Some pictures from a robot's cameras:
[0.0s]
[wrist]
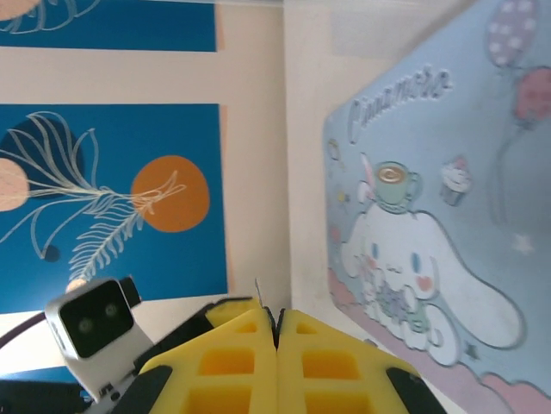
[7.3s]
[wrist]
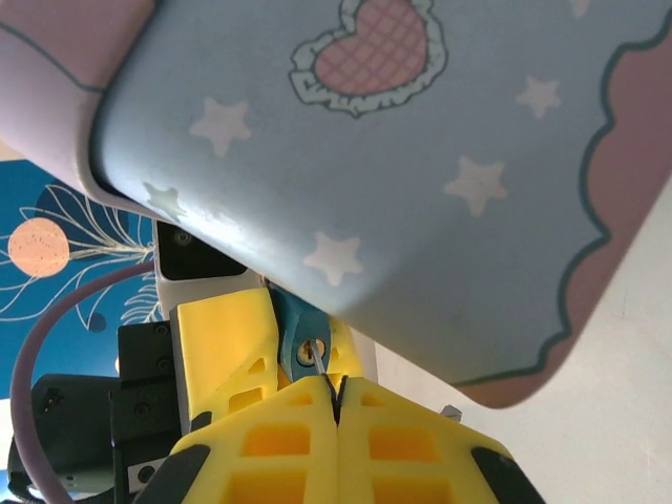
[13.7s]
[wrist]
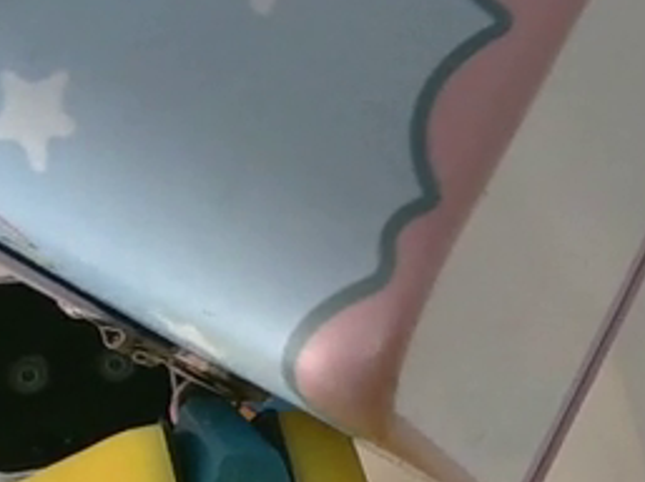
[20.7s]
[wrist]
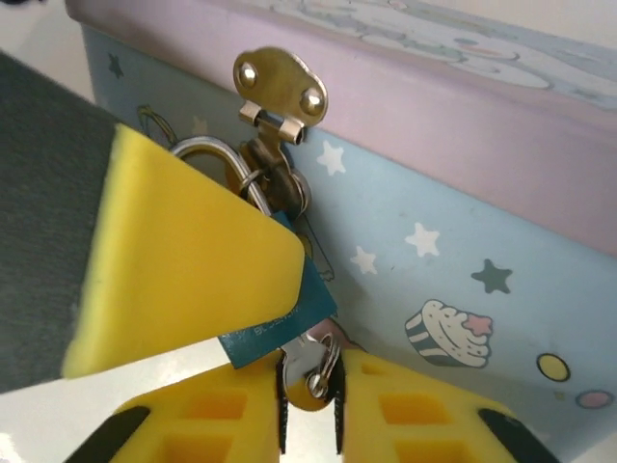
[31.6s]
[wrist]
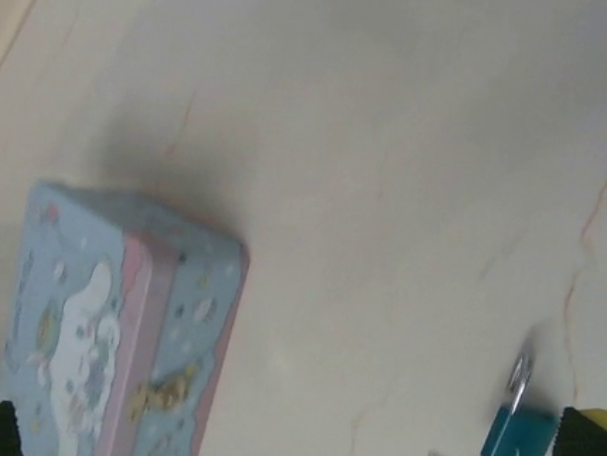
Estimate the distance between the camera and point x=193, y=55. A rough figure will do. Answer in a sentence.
Point x=193, y=55 is at a depth of 36 centimetres.

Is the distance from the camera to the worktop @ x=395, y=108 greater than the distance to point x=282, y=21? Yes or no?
No.

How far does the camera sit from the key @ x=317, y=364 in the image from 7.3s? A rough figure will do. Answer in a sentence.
The distance from the camera to the key @ x=317, y=364 in the image from 7.3s is 11 centimetres.

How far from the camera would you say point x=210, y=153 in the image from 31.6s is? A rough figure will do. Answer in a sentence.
The scene depth at point x=210, y=153 in the image from 31.6s is 35 centimetres.

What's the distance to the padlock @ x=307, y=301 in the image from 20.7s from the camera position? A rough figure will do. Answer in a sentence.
The scene depth at the padlock @ x=307, y=301 in the image from 20.7s is 8 centimetres.

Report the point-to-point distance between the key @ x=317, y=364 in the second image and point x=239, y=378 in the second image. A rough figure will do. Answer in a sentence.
The distance separating the key @ x=317, y=364 in the second image and point x=239, y=378 in the second image is roughly 2 centimetres.

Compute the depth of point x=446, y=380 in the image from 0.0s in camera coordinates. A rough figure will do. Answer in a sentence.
Point x=446, y=380 in the image from 0.0s lies at roughly 12 centimetres from the camera.

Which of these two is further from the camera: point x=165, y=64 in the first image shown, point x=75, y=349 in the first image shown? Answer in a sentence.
Comparing point x=75, y=349 in the first image shown and point x=165, y=64 in the first image shown, the more distant object is point x=165, y=64 in the first image shown.

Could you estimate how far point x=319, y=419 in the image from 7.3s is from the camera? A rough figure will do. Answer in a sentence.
In camera coordinates, point x=319, y=419 in the image from 7.3s has a depth of 7 centimetres.

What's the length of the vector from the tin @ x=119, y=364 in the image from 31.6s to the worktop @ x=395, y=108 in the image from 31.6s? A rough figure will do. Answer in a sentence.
As the crow flies, the tin @ x=119, y=364 in the image from 31.6s to the worktop @ x=395, y=108 in the image from 31.6s is 19 centimetres.

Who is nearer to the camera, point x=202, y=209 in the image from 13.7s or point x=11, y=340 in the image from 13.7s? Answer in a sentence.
From the camera's viewpoint, the closer of point x=202, y=209 in the image from 13.7s and point x=11, y=340 in the image from 13.7s is point x=202, y=209 in the image from 13.7s.

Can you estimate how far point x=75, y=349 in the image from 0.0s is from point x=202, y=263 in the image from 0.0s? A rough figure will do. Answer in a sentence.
Between point x=202, y=263 in the image from 0.0s and point x=75, y=349 in the image from 0.0s, the distance is 54 centimetres.

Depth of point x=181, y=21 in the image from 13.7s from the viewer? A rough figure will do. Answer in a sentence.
Measured from the camera, point x=181, y=21 in the image from 13.7s is 6 centimetres away.

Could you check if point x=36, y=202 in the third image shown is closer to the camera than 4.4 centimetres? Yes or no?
No.

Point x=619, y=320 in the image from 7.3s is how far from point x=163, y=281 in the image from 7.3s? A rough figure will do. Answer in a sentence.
The distance separating point x=163, y=281 in the image from 7.3s and point x=619, y=320 in the image from 7.3s is roughly 18 centimetres.

